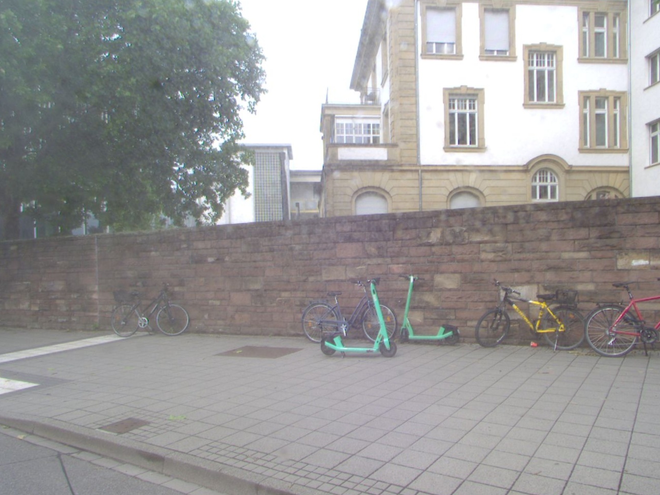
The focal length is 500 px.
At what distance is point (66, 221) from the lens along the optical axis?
19.4m

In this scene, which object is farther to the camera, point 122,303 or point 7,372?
point 122,303

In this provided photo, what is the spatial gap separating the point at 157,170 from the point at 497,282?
14.6m

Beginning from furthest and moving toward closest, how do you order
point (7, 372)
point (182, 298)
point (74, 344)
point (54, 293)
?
point (54, 293) > point (182, 298) > point (74, 344) > point (7, 372)

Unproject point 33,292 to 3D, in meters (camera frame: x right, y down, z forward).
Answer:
(-7.80, 1.18, 13.67)

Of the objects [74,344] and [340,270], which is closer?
[340,270]

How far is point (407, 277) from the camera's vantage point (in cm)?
868

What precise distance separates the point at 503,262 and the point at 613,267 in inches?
64.2

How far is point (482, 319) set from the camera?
25.3ft

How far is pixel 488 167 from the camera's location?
2418 centimetres

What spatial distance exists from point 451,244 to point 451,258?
22 centimetres

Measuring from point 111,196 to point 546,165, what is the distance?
2042cm

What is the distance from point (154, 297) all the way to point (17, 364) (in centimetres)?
341

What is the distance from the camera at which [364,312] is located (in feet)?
29.3

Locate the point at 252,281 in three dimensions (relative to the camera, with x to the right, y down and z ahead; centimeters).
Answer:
(-159, 68, 1045)

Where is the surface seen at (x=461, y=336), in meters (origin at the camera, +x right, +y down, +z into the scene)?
(2.27, 1.48, 8.46)

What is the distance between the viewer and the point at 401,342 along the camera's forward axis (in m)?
8.66

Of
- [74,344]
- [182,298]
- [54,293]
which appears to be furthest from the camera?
[54,293]

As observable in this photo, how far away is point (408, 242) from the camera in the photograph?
353 inches

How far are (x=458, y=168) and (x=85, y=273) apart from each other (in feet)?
56.6

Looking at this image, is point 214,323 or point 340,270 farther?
point 214,323

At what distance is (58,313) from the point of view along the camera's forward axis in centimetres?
1322

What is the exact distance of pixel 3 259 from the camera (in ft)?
47.0
